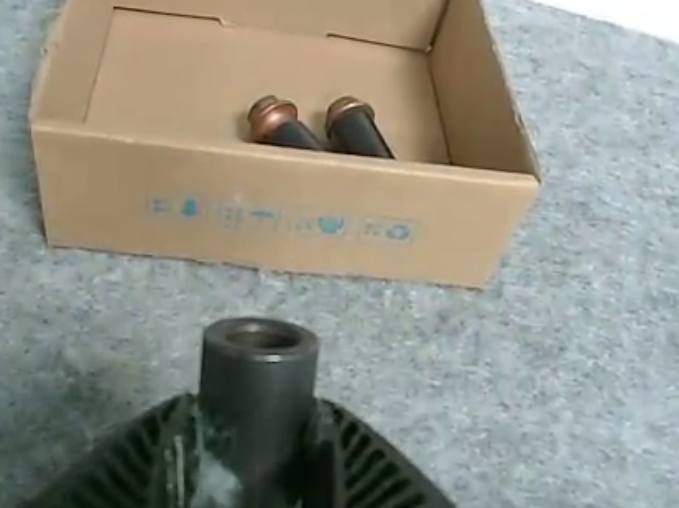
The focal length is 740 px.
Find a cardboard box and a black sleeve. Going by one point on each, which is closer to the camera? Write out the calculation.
Cardboard box: pixel (273, 221), depth ≈ 23.1 cm
Black sleeve: pixel (258, 369), depth ≈ 11.7 cm
Comparison: 11.7 < 23.1
Closer to the camera: black sleeve
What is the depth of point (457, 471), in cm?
21.2
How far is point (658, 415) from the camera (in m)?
0.237
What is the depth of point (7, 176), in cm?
25.7
